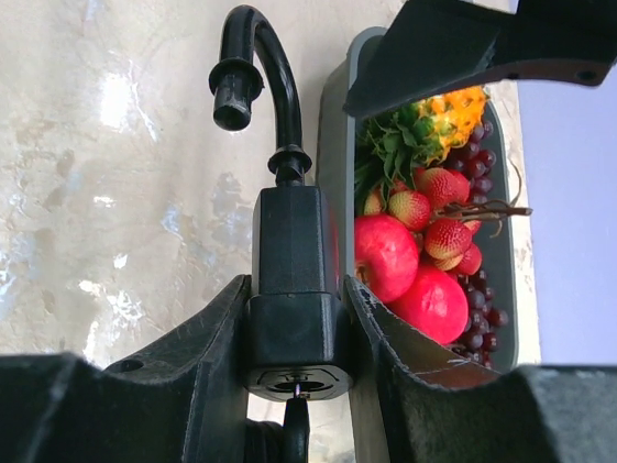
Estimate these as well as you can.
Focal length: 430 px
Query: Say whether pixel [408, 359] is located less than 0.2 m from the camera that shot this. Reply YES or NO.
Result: YES
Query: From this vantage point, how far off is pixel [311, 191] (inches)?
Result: 4.6 in
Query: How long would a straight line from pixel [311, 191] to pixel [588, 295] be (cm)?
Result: 62.1 cm
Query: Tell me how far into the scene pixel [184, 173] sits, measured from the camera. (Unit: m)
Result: 0.328 m
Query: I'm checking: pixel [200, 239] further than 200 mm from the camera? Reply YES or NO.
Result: YES
